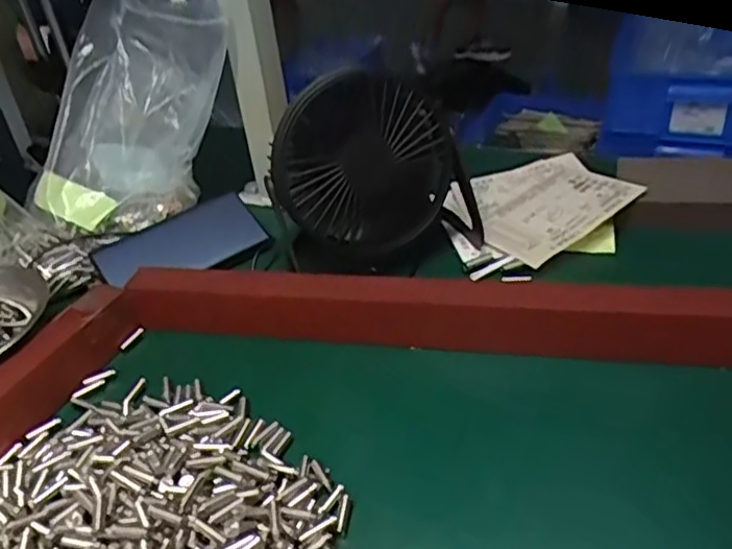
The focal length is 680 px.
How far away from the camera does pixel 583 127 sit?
1572 millimetres

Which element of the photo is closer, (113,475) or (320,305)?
(113,475)

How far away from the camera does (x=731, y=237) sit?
19.74 inches

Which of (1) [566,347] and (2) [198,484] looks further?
(1) [566,347]

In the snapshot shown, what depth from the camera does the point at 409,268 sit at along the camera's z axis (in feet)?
1.698

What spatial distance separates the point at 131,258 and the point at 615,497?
0.408 metres

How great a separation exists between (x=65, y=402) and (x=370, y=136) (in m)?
0.265

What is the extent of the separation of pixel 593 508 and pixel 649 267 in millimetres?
185

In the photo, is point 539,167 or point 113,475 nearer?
point 113,475

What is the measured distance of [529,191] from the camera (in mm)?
556

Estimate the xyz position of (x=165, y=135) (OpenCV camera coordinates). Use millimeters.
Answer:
(-174, -121, 591)

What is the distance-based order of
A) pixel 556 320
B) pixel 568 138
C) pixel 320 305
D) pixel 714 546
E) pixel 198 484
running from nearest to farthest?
1. pixel 198 484
2. pixel 556 320
3. pixel 320 305
4. pixel 714 546
5. pixel 568 138

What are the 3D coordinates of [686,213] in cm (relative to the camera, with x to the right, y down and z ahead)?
(22.7, -4.3, 48.2)

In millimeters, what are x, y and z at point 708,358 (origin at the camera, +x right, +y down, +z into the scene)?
(192, 47, 383)

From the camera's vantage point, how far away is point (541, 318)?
395 millimetres

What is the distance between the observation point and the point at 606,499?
0.481 m

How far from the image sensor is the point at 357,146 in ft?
1.619

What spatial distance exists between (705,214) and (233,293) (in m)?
0.332

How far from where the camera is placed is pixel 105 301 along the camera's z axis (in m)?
0.464

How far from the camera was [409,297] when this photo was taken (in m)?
0.417

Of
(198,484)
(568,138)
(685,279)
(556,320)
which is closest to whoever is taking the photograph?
(198,484)

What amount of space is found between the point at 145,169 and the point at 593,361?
399 mm
